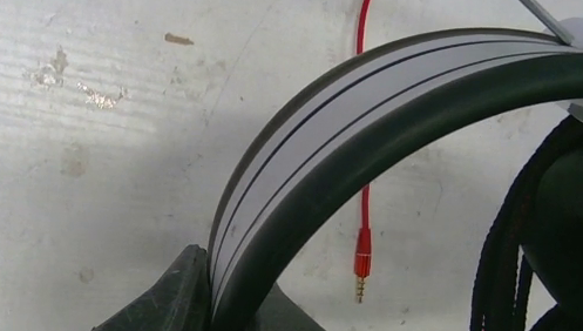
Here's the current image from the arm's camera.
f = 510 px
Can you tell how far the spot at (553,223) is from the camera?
14.2 cm
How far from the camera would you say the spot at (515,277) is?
14.9 cm
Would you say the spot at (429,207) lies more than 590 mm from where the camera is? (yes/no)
no
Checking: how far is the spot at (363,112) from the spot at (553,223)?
7.6 cm
